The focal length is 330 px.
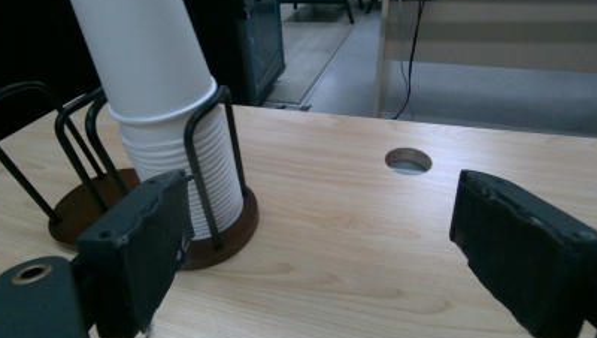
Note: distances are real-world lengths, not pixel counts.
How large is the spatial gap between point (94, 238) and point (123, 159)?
0.383 meters

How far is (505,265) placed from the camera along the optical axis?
74mm

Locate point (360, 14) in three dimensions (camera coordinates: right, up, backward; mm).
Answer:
(630, 1574, -3300)

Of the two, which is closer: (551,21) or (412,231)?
(412,231)

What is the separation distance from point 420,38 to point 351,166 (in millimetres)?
1194

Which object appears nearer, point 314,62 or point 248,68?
point 248,68

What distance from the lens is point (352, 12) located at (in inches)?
131.62

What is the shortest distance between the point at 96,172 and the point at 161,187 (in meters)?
0.323

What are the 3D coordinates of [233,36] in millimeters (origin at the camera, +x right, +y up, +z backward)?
(-286, 580, -1417)

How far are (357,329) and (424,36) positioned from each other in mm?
1364

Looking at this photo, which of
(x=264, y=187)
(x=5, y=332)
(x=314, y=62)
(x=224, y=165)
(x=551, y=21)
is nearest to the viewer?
(x=5, y=332)

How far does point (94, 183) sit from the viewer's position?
345 mm

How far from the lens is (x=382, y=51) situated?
141.3cm

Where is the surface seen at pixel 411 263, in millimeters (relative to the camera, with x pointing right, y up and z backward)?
(89, -75, -258)

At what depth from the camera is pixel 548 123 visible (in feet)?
5.306

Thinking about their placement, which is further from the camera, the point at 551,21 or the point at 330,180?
the point at 551,21

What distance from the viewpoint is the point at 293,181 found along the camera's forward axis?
34.5 cm

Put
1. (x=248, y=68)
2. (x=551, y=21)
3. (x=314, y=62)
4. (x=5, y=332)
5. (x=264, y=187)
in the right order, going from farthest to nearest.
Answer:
(x=314, y=62)
(x=248, y=68)
(x=551, y=21)
(x=264, y=187)
(x=5, y=332)

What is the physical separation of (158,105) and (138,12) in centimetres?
5.3

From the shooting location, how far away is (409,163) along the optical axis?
35.9 centimetres

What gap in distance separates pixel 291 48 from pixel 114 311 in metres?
2.754

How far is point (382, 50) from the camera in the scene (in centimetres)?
141.0

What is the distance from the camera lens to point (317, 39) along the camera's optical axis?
2.764 metres
